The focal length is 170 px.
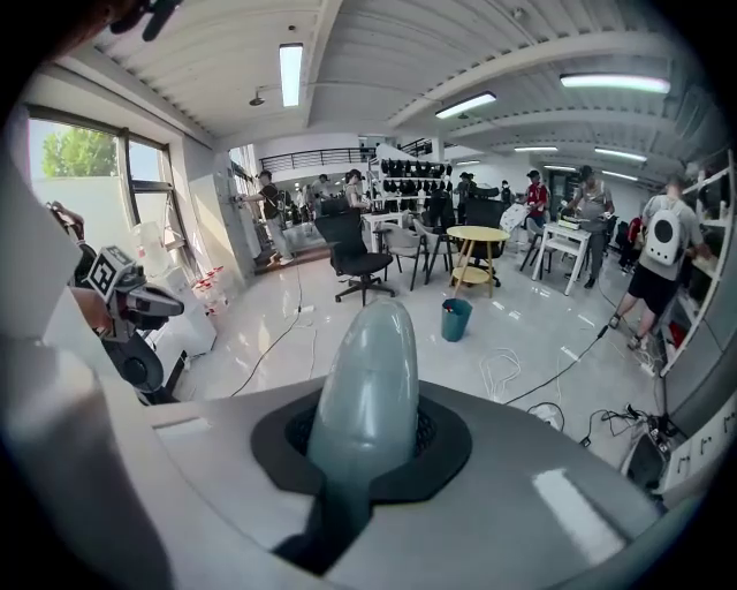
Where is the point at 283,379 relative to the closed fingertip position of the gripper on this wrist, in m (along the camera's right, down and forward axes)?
(-0.601, 0.591, 0.967)

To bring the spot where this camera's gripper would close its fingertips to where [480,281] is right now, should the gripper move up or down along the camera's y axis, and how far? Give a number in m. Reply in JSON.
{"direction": "up", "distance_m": 0.120}

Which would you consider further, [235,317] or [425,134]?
[425,134]

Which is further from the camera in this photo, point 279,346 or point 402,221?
point 402,221

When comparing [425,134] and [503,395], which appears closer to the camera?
[503,395]

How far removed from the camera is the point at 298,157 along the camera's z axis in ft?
21.702

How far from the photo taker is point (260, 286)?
2528 mm

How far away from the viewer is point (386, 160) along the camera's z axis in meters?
2.958

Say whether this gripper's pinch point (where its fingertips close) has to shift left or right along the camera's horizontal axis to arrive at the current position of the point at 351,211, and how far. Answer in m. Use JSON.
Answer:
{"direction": "left", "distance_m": 0.199}

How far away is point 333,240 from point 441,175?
349.8 cm

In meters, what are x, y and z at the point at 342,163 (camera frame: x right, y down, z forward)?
(-1.337, -6.202, 7.403)

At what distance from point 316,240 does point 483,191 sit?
141.68 inches

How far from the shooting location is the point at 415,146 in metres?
6.677

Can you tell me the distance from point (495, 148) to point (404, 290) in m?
5.931

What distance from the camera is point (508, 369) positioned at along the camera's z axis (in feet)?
3.057

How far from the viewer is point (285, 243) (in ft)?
9.852

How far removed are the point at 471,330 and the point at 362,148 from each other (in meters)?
9.590

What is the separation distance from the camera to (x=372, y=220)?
2597 millimetres

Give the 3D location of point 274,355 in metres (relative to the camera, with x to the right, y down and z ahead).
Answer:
(-0.787, 0.553, 1.280)

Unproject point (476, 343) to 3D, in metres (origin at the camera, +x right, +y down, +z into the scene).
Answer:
(0.821, 0.426, 1.183)

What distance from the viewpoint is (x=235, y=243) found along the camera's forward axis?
2.309 meters

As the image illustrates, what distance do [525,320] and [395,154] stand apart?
7413 millimetres

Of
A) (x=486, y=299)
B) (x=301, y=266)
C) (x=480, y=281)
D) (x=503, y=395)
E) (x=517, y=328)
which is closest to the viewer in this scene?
(x=503, y=395)

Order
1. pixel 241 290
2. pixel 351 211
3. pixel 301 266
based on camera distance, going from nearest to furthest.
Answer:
pixel 351 211 → pixel 241 290 → pixel 301 266

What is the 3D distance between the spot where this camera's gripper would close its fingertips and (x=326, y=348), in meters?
1.337

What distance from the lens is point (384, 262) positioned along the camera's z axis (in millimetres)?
1643

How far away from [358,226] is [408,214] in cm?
141.7
